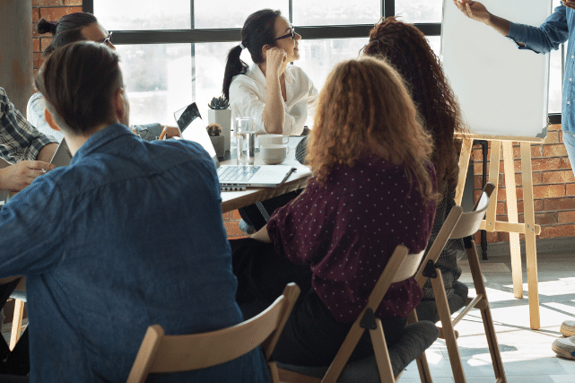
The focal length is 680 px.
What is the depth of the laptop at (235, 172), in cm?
209.4
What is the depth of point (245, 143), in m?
2.26
